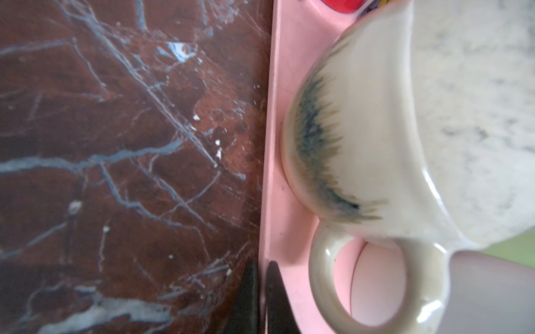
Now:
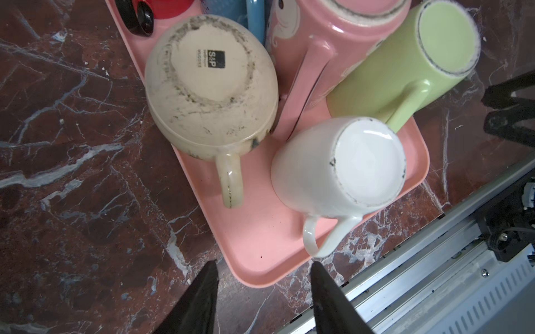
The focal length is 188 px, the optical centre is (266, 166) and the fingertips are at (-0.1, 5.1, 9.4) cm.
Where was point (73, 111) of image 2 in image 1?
[119, 197]
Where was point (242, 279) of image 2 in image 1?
out of view
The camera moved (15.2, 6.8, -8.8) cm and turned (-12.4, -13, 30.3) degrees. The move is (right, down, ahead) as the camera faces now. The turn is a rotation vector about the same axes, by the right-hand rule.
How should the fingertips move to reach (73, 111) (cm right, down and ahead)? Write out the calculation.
Same point in image 1: (119, 197)
Lens distortion: small
With the camera's turn undone = (119, 197) rotated by (12.4, 13, -30.3) degrees = (200, 205)
Disparity in x = 200 - 73 = 127 px
Pixels from centre = 200 - 266 = -66 px
Depth = (focal length * move right - pixels from centre * move ahead) / disparity = (188 * 15.2 - (-66) * (-8.8)) / 127 = (2857.6 - 580.8) / 127 = 2276.8 / 127 = 17.9 cm
Right of the camera ≈ -18.4 cm
Down from the camera ≈ -5.0 cm
Offset = (right, down, depth) - fingertips = (-18.4, -5.0, 17.9) - (-0.1, 5.1, 9.4) = (-18.3, -10.1, 8.5) cm
If I closed now, would that point be between the fingertips? no
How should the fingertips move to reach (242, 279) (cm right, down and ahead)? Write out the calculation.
Same point in image 1: out of view, so can't triangulate
Estimated depth ≈ 18.1 cm
Right of the camera ≈ -2.3 cm
Down from the camera ≈ 10.2 cm
Offset = (right, down, depth) - fingertips = (-2.3, 10.2, 18.1) - (-0.1, 5.1, 9.4) = (-2.2, 5.1, 8.7) cm
If I closed now, would that point be between the fingertips? no
